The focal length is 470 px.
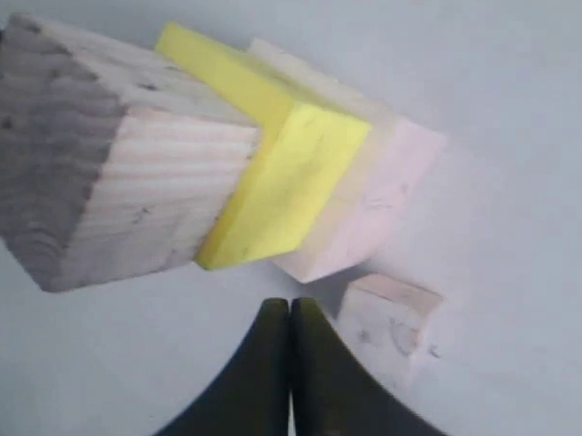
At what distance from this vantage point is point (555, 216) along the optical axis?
22.1cm

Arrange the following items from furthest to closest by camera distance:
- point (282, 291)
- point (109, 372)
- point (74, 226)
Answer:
1. point (109, 372)
2. point (282, 291)
3. point (74, 226)

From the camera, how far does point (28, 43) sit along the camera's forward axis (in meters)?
0.106

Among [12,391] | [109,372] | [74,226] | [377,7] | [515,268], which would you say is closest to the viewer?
[74,226]

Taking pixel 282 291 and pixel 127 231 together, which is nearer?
pixel 127 231

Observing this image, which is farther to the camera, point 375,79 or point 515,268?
point 375,79

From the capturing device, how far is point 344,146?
6.74 inches

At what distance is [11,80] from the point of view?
0.109 meters

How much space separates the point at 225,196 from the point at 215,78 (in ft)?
0.122

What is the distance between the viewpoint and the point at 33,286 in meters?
0.432

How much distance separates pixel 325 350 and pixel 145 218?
0.054m

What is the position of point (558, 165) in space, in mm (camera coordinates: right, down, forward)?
(122, -24, 219)

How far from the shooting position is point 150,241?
0.120 metres

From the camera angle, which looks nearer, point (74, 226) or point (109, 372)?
point (74, 226)

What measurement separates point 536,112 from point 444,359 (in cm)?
13.1

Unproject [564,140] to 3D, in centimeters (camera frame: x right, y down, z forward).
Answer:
(12.4, -3.5, 21.7)

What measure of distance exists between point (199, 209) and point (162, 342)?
0.253m

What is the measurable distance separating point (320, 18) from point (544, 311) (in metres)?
0.196

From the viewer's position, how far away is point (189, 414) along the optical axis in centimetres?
7.1

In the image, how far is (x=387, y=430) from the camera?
0.216 feet

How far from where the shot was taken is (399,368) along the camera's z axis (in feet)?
0.736

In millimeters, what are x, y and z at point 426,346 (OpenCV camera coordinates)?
(66, 63, 235)
